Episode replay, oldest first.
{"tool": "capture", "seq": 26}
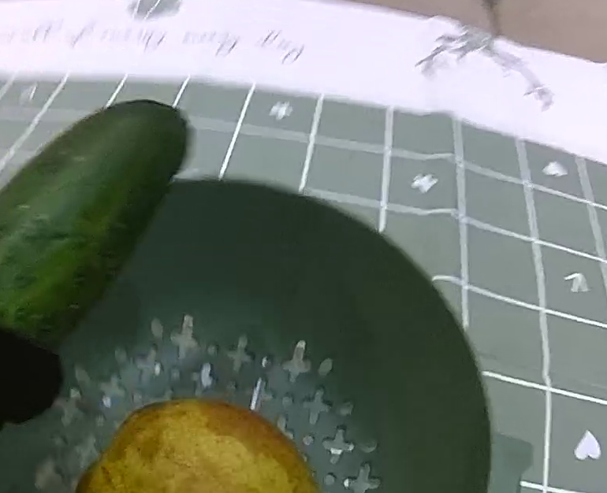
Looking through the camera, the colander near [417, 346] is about 8.2 inches away.
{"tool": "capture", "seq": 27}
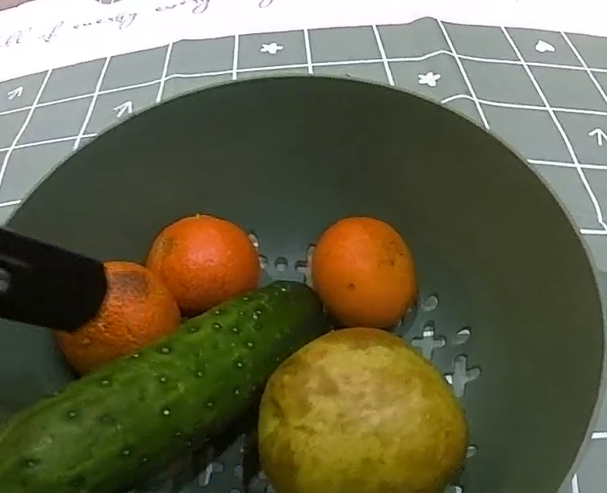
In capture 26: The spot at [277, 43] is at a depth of 17.7 inches.
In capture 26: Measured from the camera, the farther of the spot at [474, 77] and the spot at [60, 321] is the spot at [474, 77].
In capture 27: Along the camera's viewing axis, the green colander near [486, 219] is 8.2 inches out.
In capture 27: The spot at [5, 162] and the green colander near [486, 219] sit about 11.2 inches from each other.
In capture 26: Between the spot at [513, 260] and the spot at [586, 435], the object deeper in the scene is the spot at [513, 260].
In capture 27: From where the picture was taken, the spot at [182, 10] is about 17.3 inches away.
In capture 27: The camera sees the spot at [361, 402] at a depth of 6.4 inches.
